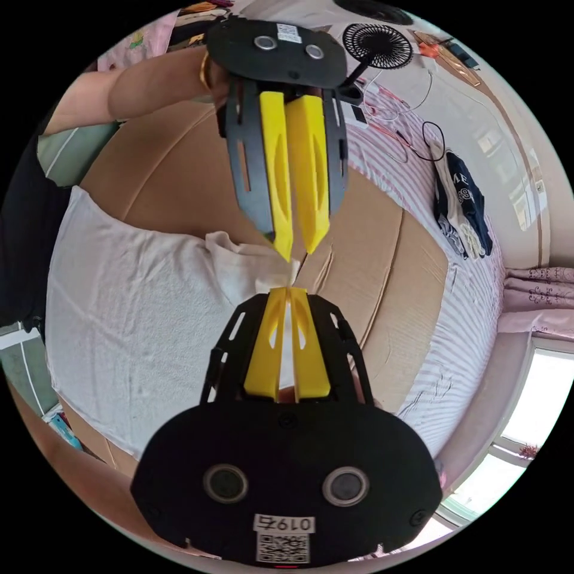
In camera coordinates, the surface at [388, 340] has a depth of 38.3 cm.
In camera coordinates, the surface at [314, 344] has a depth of 7.8 cm.
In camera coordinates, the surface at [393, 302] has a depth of 38.2 cm.
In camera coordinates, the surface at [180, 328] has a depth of 26.4 cm.
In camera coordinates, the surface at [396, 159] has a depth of 38.8 cm.
